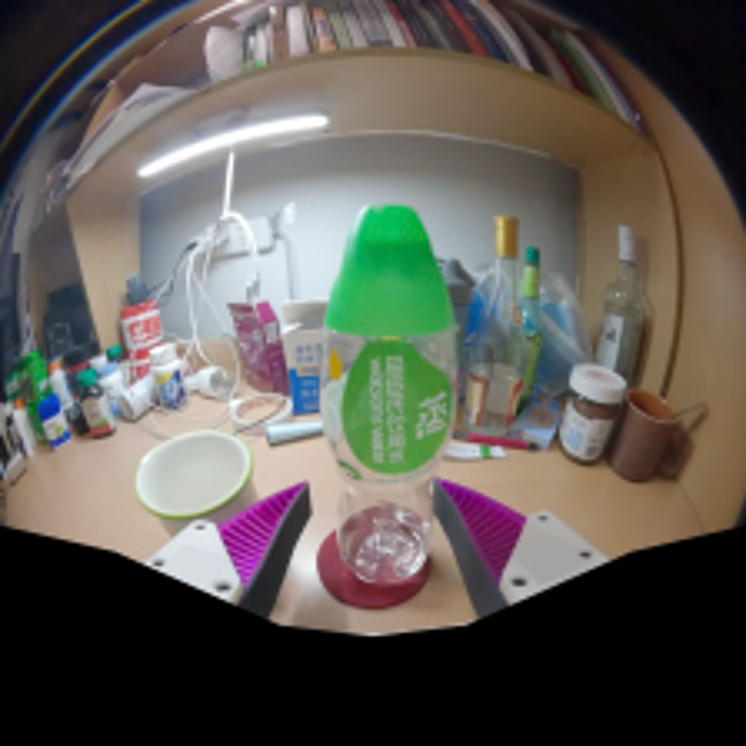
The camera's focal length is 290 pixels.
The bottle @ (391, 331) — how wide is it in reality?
Approximately 5.7 cm.
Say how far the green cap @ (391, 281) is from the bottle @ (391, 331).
Approximately 1.8 cm.
